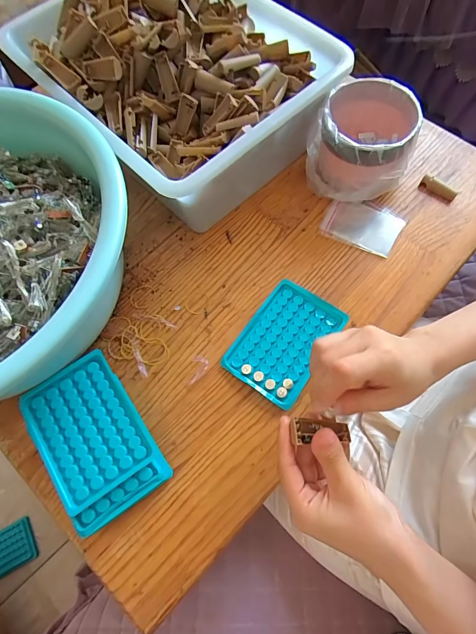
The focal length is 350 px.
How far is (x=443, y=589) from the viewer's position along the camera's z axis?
0.214 meters

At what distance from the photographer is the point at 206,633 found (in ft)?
1.240

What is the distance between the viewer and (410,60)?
1.095 m

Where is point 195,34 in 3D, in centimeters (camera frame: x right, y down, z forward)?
(-5.0, -34.5, 44.9)

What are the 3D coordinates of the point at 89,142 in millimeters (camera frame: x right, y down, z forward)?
(-148, -175, 375)

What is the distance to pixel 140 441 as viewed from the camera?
34.8 cm

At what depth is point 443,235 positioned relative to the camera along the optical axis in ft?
1.432

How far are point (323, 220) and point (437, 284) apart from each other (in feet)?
0.541

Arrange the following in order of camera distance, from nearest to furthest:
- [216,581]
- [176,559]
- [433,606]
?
[433,606], [176,559], [216,581]

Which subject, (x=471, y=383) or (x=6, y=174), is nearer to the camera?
(x=471, y=383)

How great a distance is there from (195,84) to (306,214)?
0.201 meters

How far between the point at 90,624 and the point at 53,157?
54.7cm

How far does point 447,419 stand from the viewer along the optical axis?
33.5cm

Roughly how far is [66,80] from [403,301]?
18.55 inches

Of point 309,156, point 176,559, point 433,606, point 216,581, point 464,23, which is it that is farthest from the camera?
point 464,23

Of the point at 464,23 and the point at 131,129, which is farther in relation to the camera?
the point at 464,23

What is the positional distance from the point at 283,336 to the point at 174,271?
0.166 metres

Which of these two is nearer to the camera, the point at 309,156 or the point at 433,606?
the point at 433,606

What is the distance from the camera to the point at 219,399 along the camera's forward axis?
0.389m

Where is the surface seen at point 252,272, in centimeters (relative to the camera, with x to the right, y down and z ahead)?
(2.0, -5.6, 44.8)

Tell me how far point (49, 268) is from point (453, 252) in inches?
17.89

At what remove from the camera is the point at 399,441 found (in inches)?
13.82

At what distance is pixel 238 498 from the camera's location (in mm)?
352
